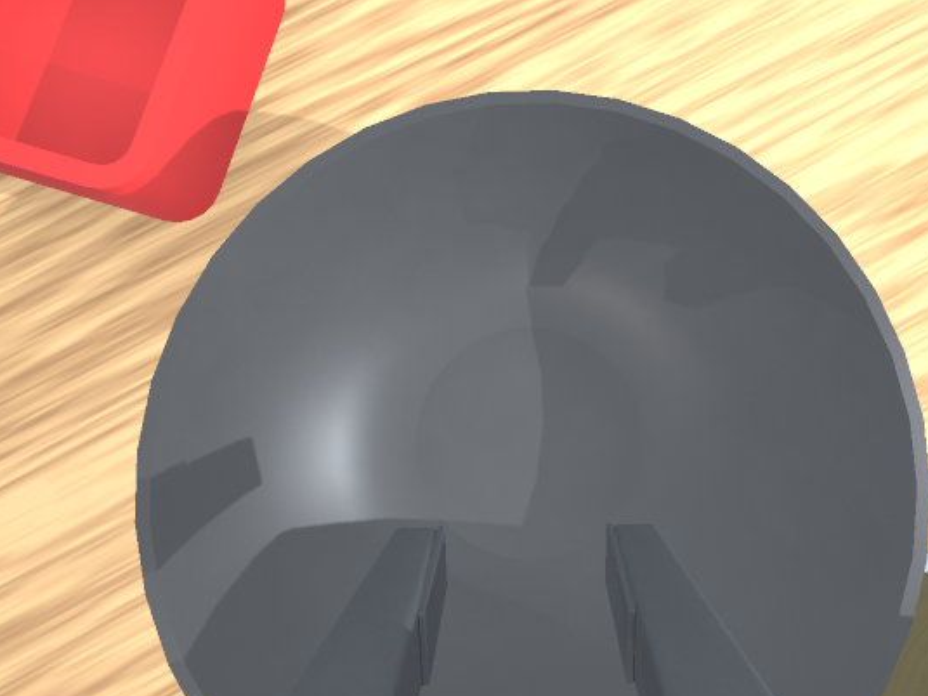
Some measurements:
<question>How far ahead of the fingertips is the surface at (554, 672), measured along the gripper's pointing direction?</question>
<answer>4.5 cm</answer>
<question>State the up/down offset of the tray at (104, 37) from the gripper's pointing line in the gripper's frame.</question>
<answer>10.5 cm up</answer>
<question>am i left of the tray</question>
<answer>No</answer>
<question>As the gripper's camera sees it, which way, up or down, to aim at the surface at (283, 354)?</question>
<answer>Up</answer>
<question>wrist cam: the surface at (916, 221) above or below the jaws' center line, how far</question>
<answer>4.9 cm up</answer>
